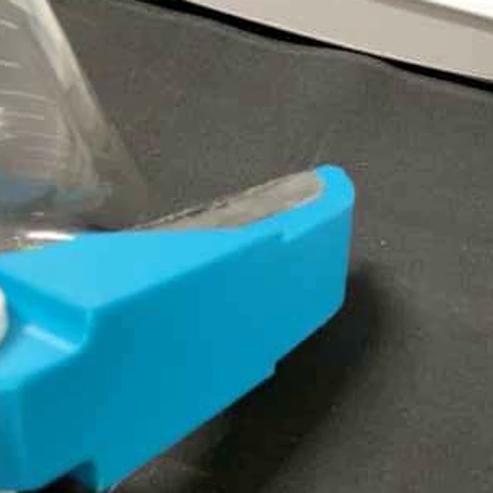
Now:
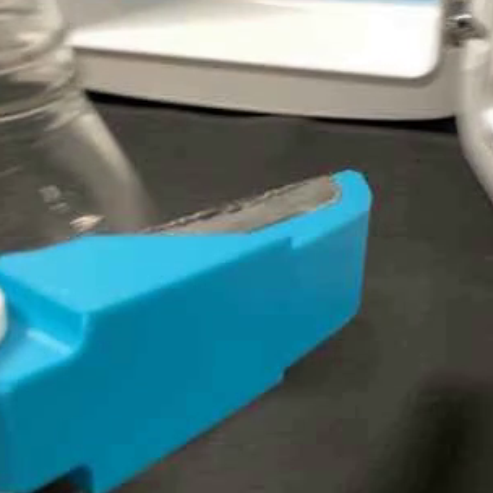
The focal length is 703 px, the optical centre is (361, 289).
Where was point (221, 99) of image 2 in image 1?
[276, 17]
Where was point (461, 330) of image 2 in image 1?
out of view
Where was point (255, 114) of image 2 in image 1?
[317, 44]
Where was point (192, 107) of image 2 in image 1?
[235, 22]
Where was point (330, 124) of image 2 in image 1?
[413, 74]
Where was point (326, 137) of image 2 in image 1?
[408, 91]
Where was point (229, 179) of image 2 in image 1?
[276, 126]
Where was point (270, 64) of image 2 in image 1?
out of view
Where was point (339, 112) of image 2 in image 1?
[430, 61]
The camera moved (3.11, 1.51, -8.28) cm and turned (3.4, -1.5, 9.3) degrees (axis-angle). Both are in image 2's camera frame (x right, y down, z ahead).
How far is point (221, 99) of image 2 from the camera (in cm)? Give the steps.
Same point in image 1: (276, 17)
Lens distortion: small
With the camera's turn undone = (276, 17) rotated by (-3.4, 1.5, -9.3) degrees = (258, 80)
Shift in x = 258 - 221 = 37 px
Pixels from centre = 258 - 361 = -103 px
Depth = (focal length * move right - pixels from centre * move ahead) / shift = (703 * 3.11 - (-103) * (-8.28)) / 37 = (2186.33 - 852.84) / 37 = 1333.49 / 37 = 36.0 cm
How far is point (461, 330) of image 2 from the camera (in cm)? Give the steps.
Same point in image 1: out of view, so can't triangulate
Depth by eye: about 25.7 cm
